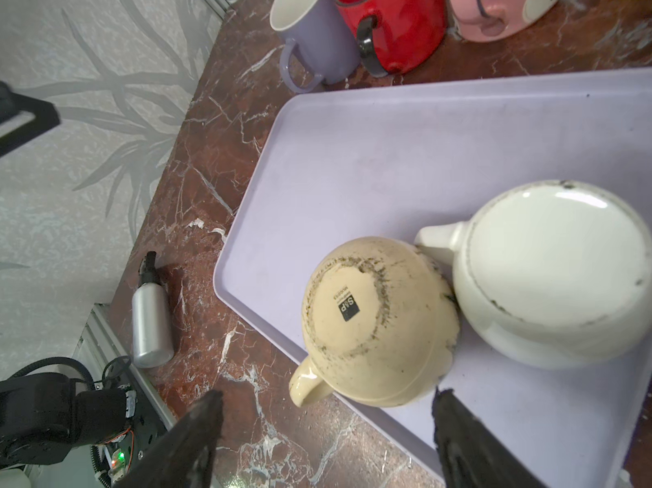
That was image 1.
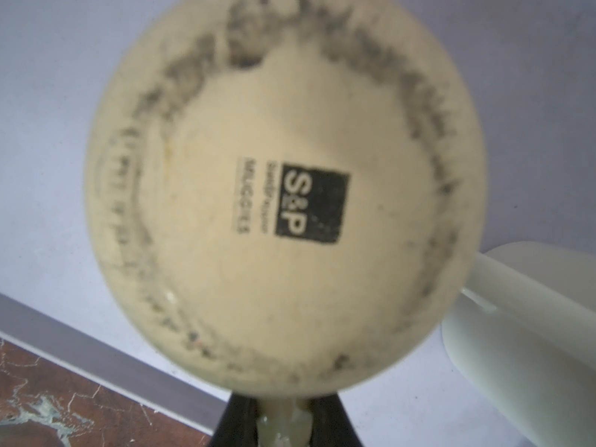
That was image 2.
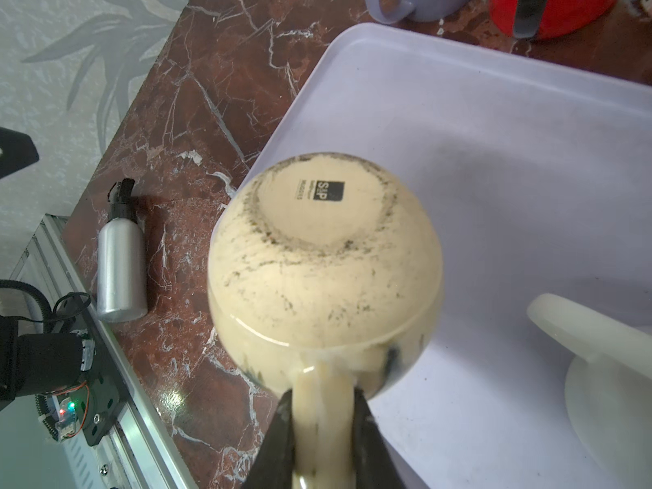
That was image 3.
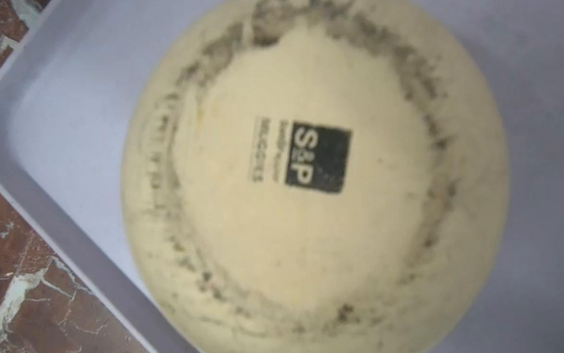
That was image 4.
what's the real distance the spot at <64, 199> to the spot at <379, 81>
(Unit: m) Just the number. 0.161
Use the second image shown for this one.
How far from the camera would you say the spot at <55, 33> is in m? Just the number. 0.105
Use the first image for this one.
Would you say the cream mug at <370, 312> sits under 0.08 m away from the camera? No.
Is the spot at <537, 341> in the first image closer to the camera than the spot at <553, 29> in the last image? Yes.
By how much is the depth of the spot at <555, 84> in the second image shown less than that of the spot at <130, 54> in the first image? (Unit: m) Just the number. 0.452
